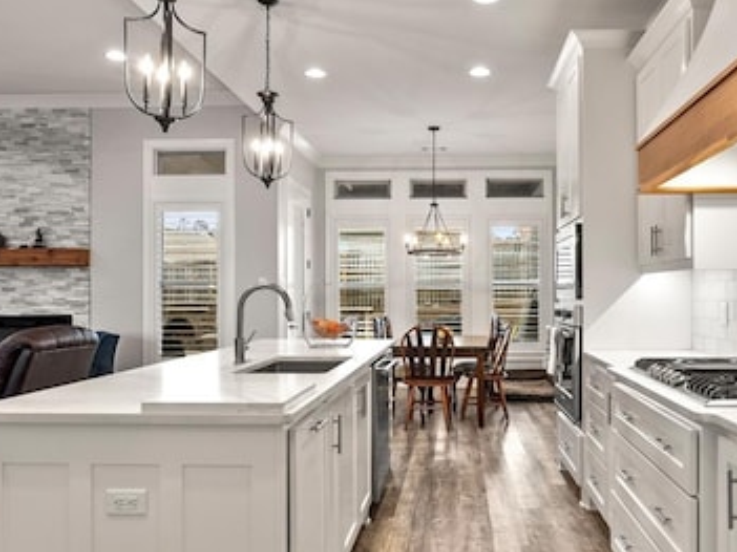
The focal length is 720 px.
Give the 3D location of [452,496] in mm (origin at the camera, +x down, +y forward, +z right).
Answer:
(1319, 4222, 509)

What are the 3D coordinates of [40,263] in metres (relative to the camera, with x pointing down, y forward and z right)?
(-0.11, 7.19, -3.09)

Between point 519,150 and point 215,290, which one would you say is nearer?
point 215,290

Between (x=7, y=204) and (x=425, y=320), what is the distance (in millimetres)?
4878

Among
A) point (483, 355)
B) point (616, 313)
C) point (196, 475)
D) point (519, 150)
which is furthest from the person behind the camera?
point (519, 150)

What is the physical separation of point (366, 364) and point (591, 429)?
1347 mm

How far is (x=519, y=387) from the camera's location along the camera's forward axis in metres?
8.33

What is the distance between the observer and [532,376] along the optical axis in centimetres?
898

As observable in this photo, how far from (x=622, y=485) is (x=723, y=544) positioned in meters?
1.03

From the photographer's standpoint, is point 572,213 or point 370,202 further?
point 370,202

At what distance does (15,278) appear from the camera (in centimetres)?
736

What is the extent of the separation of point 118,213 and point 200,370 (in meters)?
4.73

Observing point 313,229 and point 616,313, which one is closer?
point 616,313

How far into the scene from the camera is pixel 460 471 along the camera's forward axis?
15.8ft

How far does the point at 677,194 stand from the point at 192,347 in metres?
5.28

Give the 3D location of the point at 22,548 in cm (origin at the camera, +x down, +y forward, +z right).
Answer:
(76, 208, -96)

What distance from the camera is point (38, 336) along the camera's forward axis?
396 centimetres

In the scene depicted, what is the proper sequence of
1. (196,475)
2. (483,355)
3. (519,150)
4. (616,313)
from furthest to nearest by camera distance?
(519,150) > (483,355) > (616,313) > (196,475)

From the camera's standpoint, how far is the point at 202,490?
2037mm

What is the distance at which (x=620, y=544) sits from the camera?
2892 mm

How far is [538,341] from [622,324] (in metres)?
5.41

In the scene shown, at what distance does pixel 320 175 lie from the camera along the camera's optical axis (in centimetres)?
966

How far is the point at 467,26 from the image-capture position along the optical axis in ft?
15.6
